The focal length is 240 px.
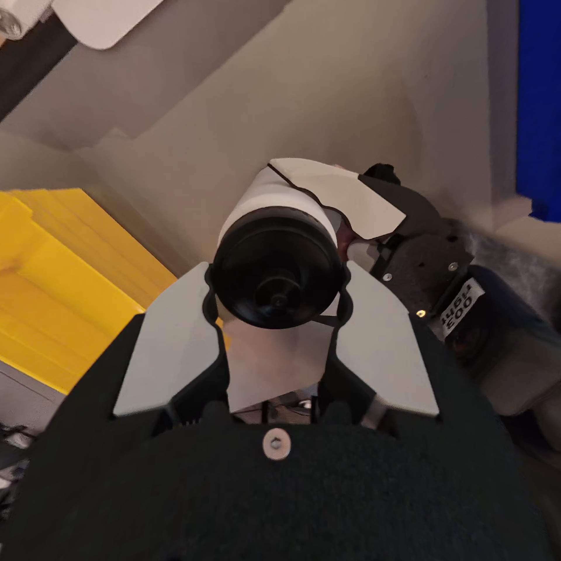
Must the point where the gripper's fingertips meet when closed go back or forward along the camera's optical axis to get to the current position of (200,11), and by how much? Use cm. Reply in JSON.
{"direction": "forward", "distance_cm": 7.4}

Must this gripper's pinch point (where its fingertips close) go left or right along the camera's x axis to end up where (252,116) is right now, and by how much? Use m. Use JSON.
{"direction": "left", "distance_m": 0.029}

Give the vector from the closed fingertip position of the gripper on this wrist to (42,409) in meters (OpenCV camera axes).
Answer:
(-0.547, 0.308, 0.399)

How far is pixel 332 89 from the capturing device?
0.246 meters

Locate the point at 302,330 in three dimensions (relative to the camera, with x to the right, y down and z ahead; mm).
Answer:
(39, 87, 410)

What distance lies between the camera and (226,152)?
0.275 metres

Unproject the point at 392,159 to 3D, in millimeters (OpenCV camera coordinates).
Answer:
(133, -142, 278)

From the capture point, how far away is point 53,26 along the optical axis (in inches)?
8.75

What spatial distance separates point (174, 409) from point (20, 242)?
15.84 inches

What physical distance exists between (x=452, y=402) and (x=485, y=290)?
100mm

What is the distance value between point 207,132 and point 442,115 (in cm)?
25.9

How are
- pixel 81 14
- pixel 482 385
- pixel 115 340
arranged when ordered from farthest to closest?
1. pixel 81 14
2. pixel 482 385
3. pixel 115 340

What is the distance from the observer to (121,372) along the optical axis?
0.067 meters

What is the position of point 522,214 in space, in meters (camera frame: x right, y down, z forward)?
(0.318, -0.087, 0.309)

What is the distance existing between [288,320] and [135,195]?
0.939ft

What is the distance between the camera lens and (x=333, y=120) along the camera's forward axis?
259mm

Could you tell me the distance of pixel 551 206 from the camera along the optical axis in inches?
9.94

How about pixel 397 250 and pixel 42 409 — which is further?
pixel 42 409

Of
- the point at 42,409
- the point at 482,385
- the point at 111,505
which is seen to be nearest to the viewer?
the point at 111,505

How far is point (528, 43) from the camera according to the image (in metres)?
0.218

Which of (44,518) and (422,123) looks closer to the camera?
(44,518)

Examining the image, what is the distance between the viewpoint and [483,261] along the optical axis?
1.120 ft

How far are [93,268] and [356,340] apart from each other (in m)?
0.268

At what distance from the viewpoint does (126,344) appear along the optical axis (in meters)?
0.076

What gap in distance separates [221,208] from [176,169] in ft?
0.221

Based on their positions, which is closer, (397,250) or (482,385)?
(482,385)

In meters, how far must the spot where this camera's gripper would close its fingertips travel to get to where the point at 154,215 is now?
0.247
